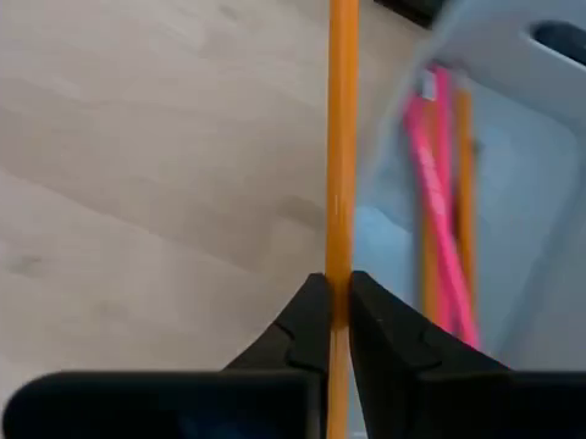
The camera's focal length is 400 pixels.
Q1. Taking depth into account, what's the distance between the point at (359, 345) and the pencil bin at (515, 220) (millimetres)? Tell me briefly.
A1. Close to 180 mm.

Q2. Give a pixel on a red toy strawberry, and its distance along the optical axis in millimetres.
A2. There isn't a red toy strawberry in this view.

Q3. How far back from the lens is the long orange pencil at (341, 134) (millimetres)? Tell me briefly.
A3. 97 mm.

